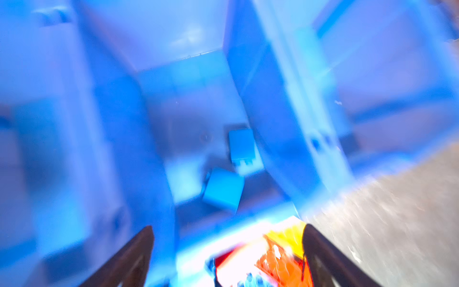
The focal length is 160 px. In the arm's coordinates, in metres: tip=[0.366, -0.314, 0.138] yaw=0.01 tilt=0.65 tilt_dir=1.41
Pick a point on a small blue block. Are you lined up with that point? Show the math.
Small blue block: pixel (225, 184)
Going straight down, the gripper lands at: (218, 203)
Offset right in the image ≈ 0.008 m
Offset up in the image ≈ 0.020 m
Image right, in the arm's axes = (cos(yaw), sin(yaw)) = (cos(0.01), sin(0.01)) = (1.000, 0.010)
Image up, in the arm's axes = (-sin(yaw), cos(yaw)) = (-0.010, 1.000)
Move = offset right × image right + offset up × image up = 0.008 × (1.000, 0.010) + 0.020 × (-0.010, 1.000) = (0.008, 0.020) m
New position = tip + move = (0.366, -0.314) + (0.008, 0.020) = (0.374, -0.294) m
Length of the move = √(0.008² + 0.020²) = 0.022 m
Lined up (within 0.02 m)? 0.022 ≥ 0.02, so no
